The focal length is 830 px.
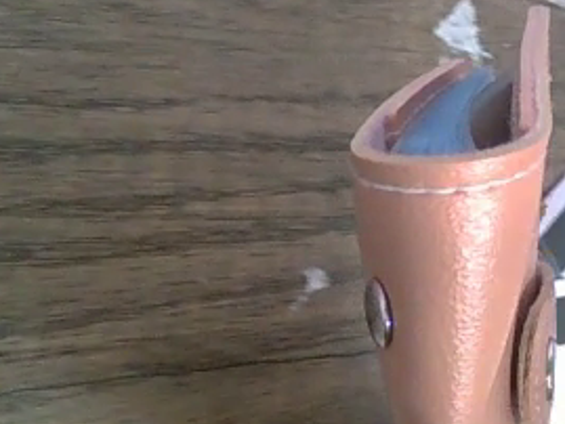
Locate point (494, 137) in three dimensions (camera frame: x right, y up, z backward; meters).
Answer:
(0.023, 0.008, -0.087)

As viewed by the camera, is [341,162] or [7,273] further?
[341,162]

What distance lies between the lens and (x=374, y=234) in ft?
0.253

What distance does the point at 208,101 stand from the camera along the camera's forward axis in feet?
0.561

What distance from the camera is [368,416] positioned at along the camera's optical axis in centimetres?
18.0

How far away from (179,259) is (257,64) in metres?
0.045

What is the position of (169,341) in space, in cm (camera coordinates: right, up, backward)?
(-2.1, -2.4, -16.2)

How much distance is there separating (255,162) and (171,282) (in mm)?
30

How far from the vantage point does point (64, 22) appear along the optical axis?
0.159 meters

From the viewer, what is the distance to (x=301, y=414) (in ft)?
0.567

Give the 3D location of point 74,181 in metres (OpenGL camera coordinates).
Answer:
(-0.037, 0.006, -0.157)

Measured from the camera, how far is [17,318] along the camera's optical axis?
149mm

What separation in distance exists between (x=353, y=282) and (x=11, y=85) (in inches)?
3.10

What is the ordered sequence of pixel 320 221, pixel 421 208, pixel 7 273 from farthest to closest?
pixel 320 221
pixel 7 273
pixel 421 208

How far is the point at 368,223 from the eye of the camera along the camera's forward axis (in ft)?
0.256

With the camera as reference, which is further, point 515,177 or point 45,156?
point 45,156

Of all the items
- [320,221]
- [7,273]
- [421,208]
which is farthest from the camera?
[320,221]

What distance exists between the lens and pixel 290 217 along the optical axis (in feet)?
0.581

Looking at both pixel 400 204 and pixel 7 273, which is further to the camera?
pixel 7 273

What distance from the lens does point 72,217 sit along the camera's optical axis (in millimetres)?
156

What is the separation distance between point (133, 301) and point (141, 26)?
53mm
